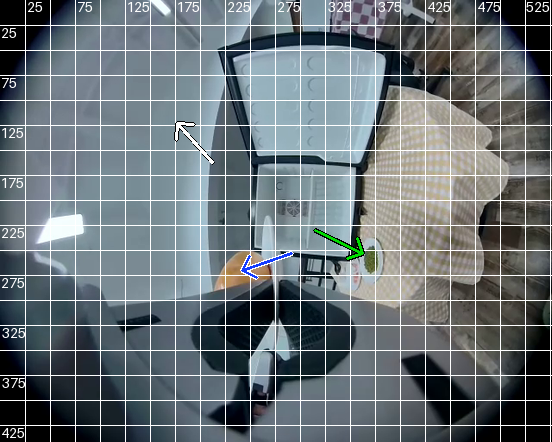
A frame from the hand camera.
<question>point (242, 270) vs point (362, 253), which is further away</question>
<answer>point (362, 253)</answer>
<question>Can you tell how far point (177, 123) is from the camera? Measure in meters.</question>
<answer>1.519 m</answer>
